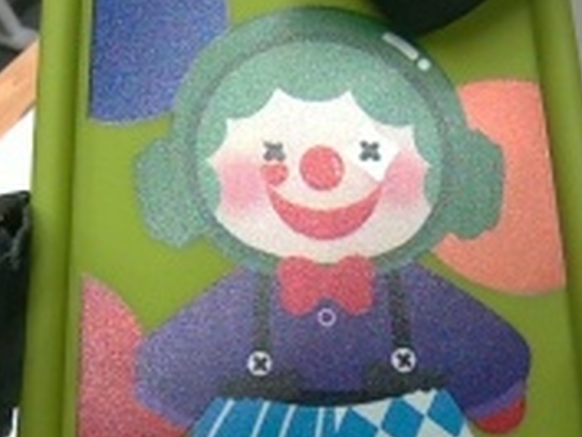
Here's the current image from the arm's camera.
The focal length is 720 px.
Check whether the spot at 21,41 lies at a greater depth than the spot at 557,103.
(a) Yes (b) No
(a) Yes
please estimate depth for the spot at 445,47
(a) 9.1 cm (b) 14.2 cm (c) 5.9 cm
(a) 9.1 cm
is the spot at 307,428 closer than 6.2 cm to the camera
(a) No (b) Yes
(a) No
